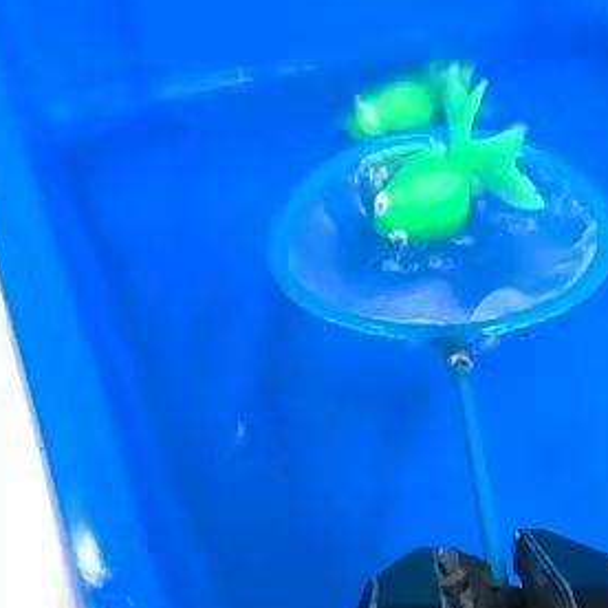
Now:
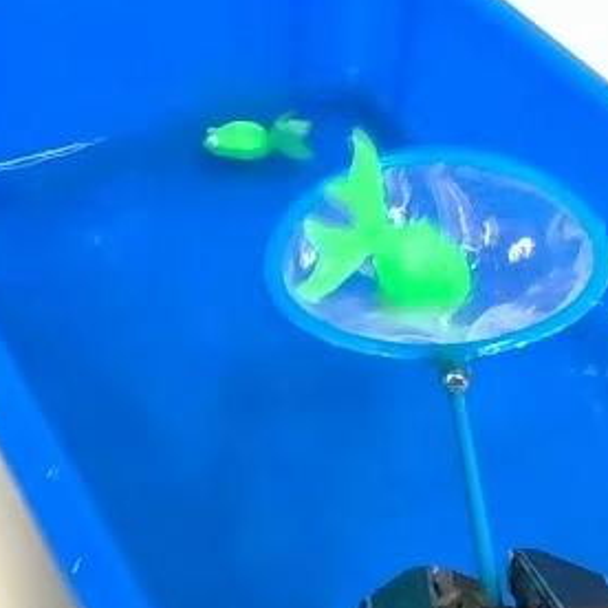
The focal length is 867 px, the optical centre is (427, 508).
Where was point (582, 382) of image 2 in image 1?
out of view
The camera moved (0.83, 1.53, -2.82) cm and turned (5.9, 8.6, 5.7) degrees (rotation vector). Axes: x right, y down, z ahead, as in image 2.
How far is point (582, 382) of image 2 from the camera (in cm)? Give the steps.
Same point in image 1: out of view, so can't triangulate
Estimated depth ≈ 26.7 cm
